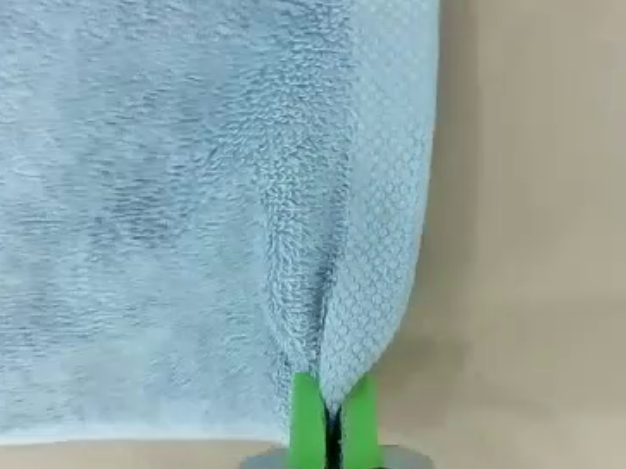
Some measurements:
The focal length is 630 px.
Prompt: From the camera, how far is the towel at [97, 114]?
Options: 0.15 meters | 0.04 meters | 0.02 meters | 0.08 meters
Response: 0.15 meters

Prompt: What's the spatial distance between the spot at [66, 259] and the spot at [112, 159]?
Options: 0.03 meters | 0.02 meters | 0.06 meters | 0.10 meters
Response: 0.03 meters

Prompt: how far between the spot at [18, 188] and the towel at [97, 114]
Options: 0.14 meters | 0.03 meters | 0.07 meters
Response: 0.03 meters

